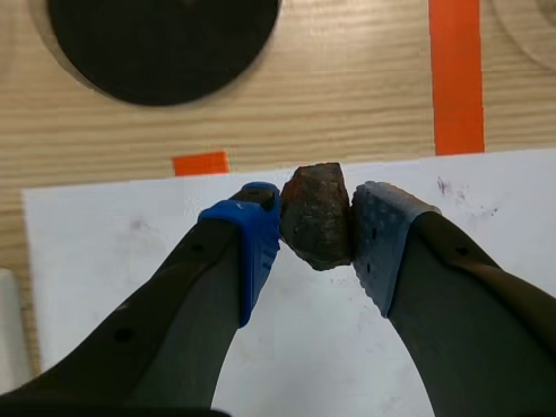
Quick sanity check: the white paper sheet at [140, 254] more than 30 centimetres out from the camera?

No

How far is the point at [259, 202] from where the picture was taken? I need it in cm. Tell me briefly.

13.2 centimetres from the camera.

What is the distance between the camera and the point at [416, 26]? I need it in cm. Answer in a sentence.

It's 16.9 centimetres away.

